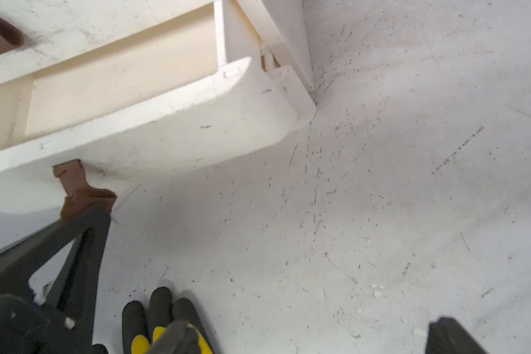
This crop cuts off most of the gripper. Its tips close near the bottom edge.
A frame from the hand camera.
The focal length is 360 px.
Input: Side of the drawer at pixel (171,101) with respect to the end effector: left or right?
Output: left
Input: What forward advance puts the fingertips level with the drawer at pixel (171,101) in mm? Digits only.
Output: 125
